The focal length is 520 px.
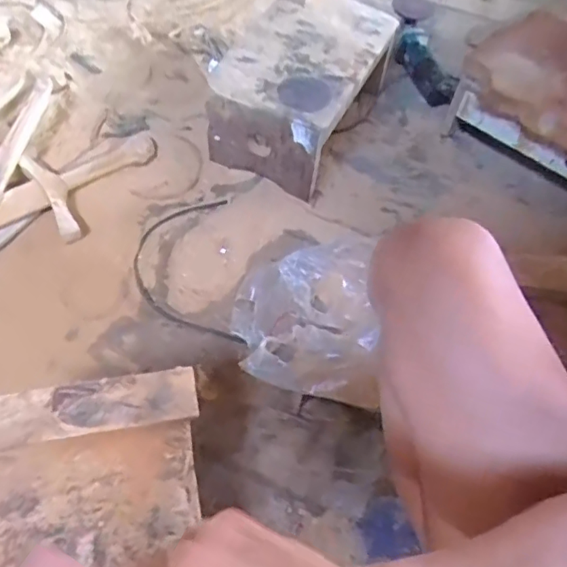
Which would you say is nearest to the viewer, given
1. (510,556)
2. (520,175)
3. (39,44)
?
(510,556)

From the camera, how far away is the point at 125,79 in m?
1.151

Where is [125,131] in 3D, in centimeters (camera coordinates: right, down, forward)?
(-32.9, -31.6, 107.2)

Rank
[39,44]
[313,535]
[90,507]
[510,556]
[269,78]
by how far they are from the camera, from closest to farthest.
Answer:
[510,556], [90,507], [313,535], [269,78], [39,44]

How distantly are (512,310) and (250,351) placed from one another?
1.554 ft

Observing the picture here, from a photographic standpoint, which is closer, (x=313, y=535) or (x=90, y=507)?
(x=90, y=507)

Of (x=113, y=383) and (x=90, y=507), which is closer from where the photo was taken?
(x=90, y=507)

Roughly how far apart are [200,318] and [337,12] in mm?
675

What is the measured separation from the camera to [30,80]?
112.0 cm

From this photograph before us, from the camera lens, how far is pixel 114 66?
3.832ft

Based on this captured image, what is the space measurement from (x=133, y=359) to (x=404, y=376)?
0.529 m

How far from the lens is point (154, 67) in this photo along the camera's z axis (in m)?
1.157

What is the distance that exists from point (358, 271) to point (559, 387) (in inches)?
20.26

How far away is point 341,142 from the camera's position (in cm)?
105.9

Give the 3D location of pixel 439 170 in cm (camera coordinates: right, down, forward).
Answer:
(31.6, -22.8, 105.7)

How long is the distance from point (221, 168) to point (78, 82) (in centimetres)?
42.8

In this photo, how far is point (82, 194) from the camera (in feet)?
3.034

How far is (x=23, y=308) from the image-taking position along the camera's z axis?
814mm

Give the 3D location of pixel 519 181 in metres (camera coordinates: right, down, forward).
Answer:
(0.457, -0.198, 1.014)

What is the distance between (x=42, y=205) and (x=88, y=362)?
0.300 metres

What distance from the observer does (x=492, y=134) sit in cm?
101.6

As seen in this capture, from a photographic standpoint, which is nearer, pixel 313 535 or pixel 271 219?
pixel 313 535

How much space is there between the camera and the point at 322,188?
997mm
